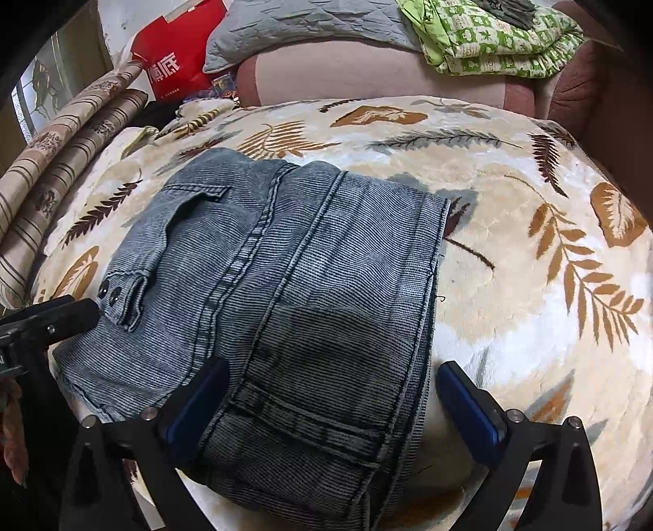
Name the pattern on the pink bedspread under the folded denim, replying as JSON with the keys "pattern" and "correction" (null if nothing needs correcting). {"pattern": "leaves", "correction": "The bedspread is cream or beige, not pink."}
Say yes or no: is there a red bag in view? Yes, at the back left.
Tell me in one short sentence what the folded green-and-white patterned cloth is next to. It is next to the grey pillow at the back.
Between the pants @ (285, 285) and point (384, 197), which is further from where the shot was taken? point (384, 197)
What depth would a depth sensor at the camera report for point (251, 364)? A rough figure will do. Spell it out. four inches
